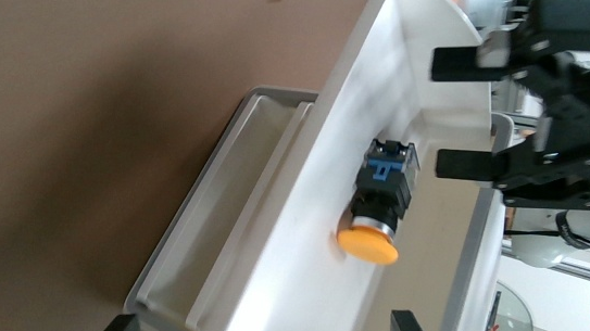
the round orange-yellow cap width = 4.0 cm
